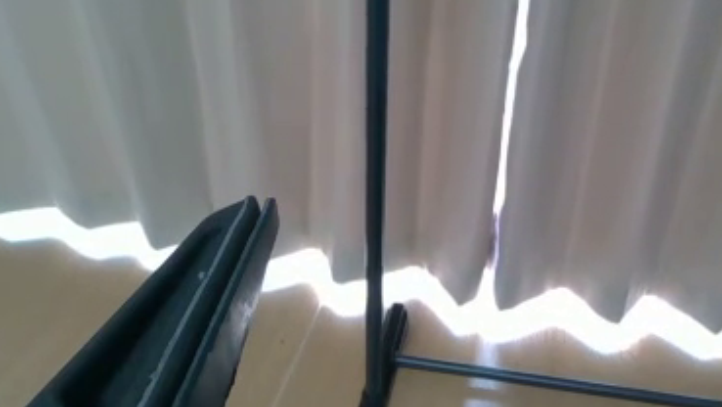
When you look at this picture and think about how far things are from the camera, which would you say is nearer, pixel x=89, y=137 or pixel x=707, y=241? Between pixel x=707, y=241 and pixel x=89, y=137, the nearer to the camera turns out to be pixel x=707, y=241.
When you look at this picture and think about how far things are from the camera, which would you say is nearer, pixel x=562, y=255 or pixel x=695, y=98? Between pixel x=695, y=98 and pixel x=562, y=255, the nearer to the camera turns out to be pixel x=695, y=98.
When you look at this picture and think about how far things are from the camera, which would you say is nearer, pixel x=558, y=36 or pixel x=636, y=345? Between pixel x=636, y=345 and pixel x=558, y=36, the nearer to the camera turns out to be pixel x=558, y=36.
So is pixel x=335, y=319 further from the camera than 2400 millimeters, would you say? no
